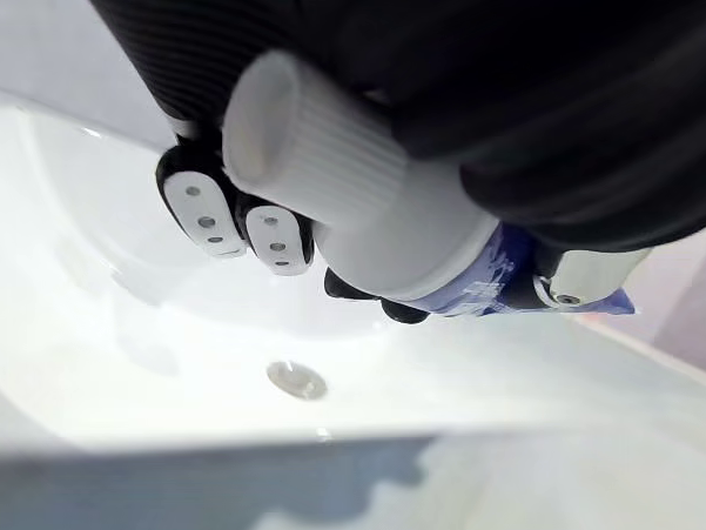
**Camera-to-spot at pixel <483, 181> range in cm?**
~6.1 cm

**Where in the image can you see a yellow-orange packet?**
not in frame

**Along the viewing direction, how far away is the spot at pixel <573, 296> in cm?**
~9.5 cm

